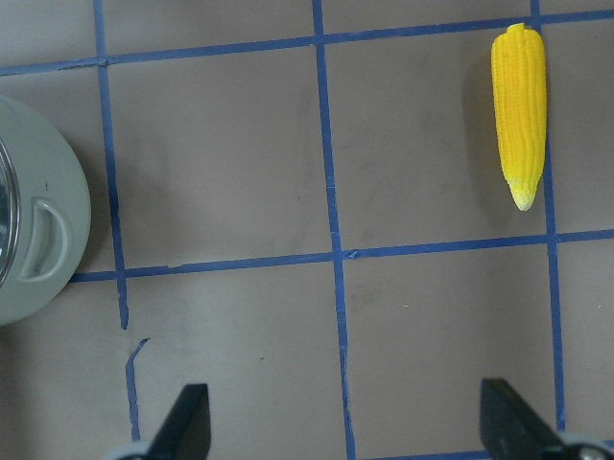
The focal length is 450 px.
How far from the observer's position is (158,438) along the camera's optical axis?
0.370 feet

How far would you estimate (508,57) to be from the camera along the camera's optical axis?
1.455 feet

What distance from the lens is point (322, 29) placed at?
1.586 feet

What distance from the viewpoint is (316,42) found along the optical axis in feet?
1.590

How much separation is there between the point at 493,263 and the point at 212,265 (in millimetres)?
313

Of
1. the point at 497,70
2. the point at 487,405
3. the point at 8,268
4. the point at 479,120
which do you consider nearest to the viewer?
the point at 487,405

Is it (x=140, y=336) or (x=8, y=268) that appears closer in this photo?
(x=8, y=268)

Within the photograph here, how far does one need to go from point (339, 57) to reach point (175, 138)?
0.201 metres

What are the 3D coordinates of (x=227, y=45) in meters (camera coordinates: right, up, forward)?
(-0.088, 0.204, 0.486)

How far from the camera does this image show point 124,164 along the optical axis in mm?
495

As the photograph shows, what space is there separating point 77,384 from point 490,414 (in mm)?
507

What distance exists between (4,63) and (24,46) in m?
0.030

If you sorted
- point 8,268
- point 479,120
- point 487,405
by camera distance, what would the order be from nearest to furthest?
point 487,405 → point 8,268 → point 479,120

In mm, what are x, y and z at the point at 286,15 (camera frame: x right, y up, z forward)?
(-24, 235, 483)

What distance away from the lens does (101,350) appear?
1.666ft

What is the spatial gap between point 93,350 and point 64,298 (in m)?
0.067

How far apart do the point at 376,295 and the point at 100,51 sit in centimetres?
40.8

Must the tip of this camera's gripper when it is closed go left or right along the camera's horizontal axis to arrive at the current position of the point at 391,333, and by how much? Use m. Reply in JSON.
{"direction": "right", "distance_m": 0.082}

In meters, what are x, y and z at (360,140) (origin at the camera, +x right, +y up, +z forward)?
(0.057, 0.101, 0.489)

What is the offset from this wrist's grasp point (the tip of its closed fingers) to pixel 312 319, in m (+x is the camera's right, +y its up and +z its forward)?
(-0.008, -0.041, 0.341)

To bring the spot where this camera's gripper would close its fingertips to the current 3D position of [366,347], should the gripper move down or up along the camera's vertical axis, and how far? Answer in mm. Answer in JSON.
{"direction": "down", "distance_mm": 73}

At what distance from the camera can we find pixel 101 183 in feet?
1.630

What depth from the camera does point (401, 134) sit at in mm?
488

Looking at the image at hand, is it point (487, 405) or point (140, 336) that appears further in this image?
point (140, 336)

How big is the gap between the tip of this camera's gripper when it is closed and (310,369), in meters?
0.358

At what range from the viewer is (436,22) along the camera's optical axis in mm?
481

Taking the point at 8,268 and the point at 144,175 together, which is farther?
the point at 144,175
